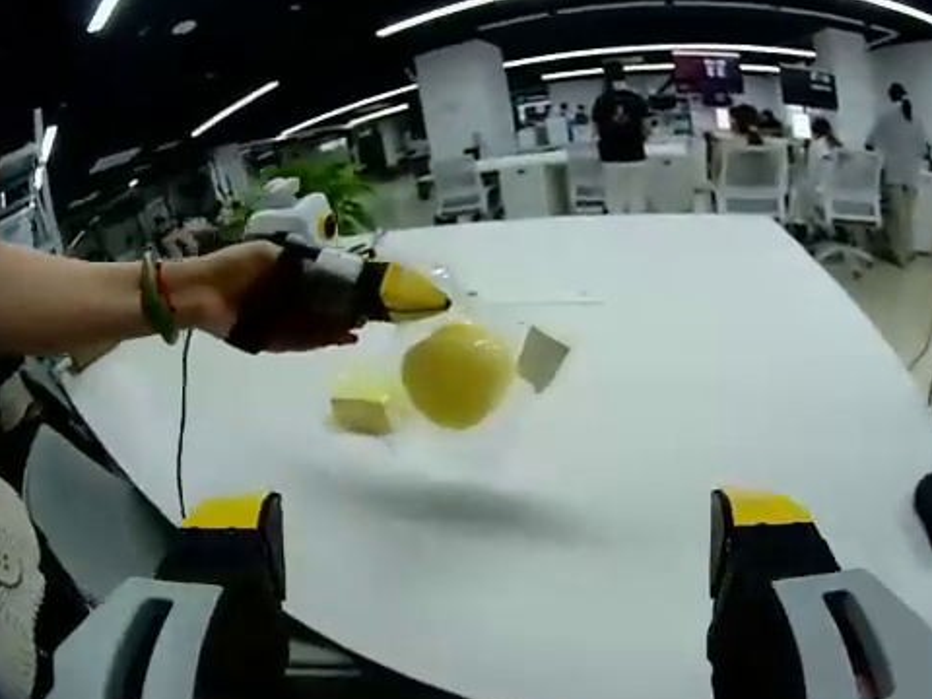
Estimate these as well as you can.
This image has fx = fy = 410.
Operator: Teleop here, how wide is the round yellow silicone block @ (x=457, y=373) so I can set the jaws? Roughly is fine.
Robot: Approximately 8 centimeters.
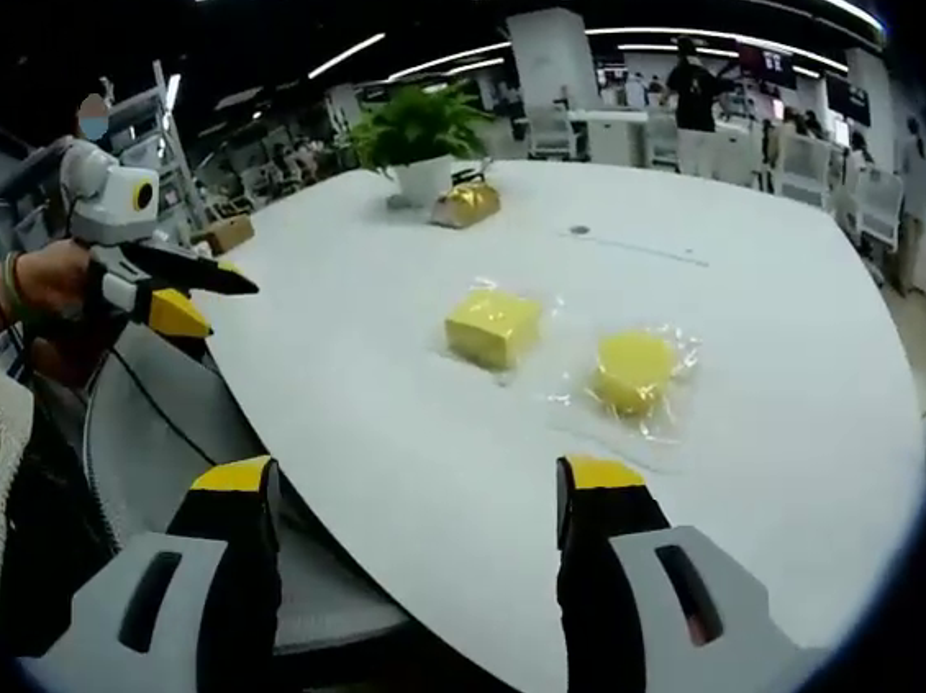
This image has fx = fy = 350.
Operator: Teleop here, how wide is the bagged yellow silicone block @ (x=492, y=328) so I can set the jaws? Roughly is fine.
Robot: Approximately 10 centimeters.
